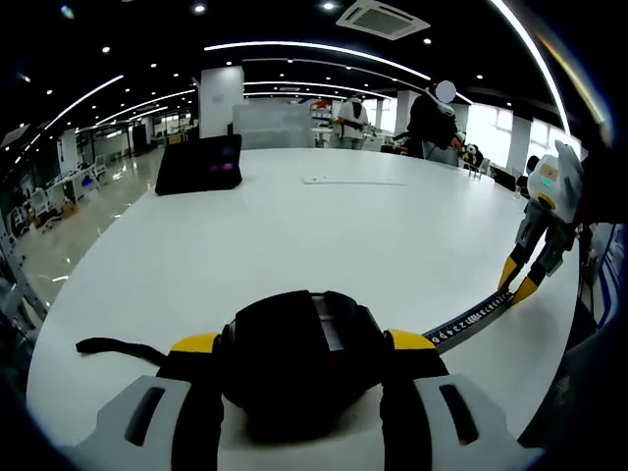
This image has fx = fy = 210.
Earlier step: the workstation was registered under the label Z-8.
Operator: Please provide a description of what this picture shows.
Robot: In a large indoor workspace, a gripper with yellow-marked fingers holds a dark object with a strap above a white table, while another gripper on the right grasps the strap and people stand in the background.
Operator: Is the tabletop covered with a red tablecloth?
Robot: No, it is not.
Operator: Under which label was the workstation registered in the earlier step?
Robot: The workstation was registered under the label Z-8.
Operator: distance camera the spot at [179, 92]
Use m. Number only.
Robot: 3.837
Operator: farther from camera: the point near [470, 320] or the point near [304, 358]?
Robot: point near [470, 320]
